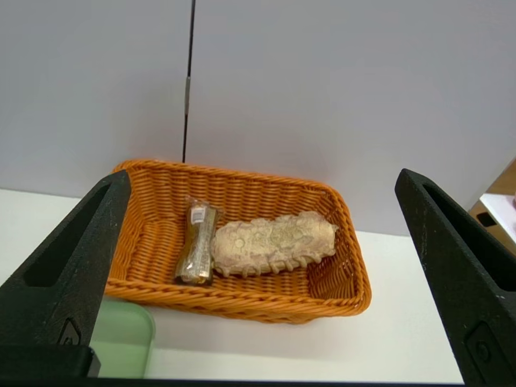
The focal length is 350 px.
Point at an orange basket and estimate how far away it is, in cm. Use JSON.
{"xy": [153, 230], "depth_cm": 46.6}
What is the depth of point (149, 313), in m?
0.40
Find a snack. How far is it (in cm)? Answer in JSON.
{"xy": [261, 246], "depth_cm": 41.1}
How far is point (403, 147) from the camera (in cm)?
43.7
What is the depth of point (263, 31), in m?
0.35
